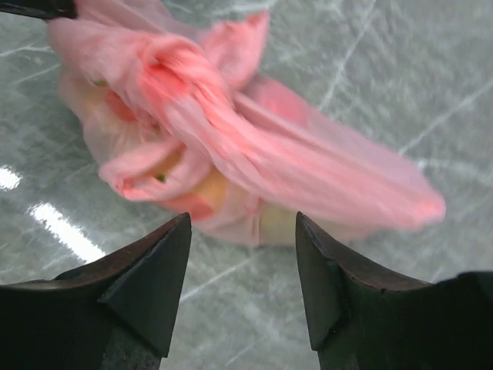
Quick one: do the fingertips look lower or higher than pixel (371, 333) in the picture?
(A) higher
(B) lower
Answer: A
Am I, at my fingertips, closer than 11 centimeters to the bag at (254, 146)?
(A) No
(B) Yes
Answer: B
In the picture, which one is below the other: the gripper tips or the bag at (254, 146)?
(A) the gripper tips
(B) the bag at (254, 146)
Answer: A
